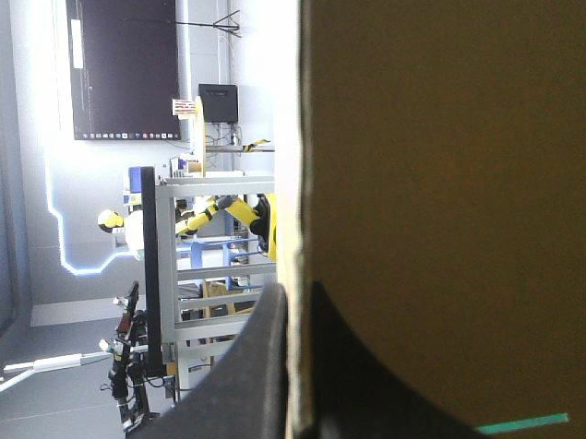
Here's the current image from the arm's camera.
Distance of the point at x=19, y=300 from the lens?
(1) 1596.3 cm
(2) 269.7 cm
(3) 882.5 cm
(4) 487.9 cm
(4)
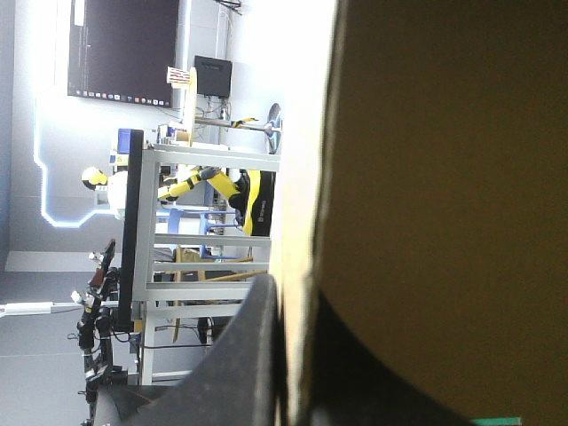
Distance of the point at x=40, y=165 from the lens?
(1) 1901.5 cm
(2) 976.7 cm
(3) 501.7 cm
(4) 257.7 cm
(3)
